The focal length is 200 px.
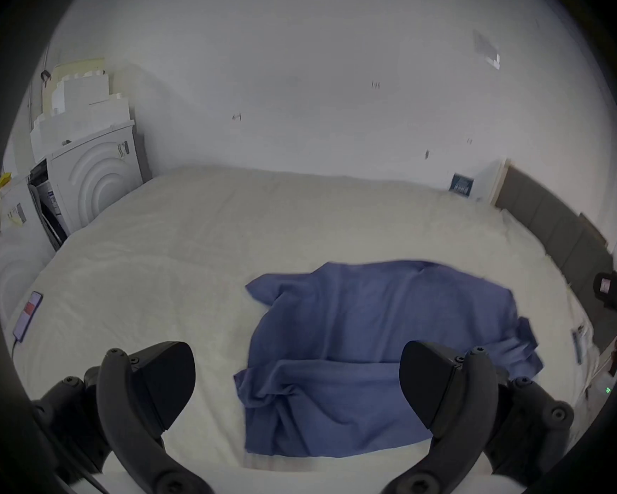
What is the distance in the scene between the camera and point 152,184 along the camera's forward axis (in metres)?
0.700

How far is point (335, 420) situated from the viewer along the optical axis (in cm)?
19.3

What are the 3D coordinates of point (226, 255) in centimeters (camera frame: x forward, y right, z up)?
(40.2, -17.4, -1.7)

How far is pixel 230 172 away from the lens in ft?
2.802

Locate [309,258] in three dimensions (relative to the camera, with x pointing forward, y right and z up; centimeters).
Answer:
(42.3, 0.1, -2.4)

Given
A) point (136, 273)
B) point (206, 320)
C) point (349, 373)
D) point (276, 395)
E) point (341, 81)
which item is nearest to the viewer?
point (276, 395)

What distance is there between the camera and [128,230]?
429 millimetres

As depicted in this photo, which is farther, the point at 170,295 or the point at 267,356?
the point at 170,295

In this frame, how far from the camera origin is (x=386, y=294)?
358 mm

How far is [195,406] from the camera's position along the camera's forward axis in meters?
0.178

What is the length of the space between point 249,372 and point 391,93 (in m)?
1.113

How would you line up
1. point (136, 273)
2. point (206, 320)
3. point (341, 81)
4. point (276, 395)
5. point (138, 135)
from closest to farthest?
point (276, 395) → point (206, 320) → point (136, 273) → point (341, 81) → point (138, 135)

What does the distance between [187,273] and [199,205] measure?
11.84 inches

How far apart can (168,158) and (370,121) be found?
3.670 feet

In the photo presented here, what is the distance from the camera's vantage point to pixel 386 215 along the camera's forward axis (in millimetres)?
621

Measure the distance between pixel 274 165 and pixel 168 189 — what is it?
525 mm

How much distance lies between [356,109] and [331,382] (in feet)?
3.296

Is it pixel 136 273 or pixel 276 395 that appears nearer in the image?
pixel 276 395

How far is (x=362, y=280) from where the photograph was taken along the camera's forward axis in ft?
1.247

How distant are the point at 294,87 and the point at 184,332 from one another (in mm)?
988

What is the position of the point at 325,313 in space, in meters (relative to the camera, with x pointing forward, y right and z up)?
(0.311, 0.028, -0.107)

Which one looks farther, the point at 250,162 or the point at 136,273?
the point at 250,162

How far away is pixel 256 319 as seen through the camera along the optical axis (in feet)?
0.982
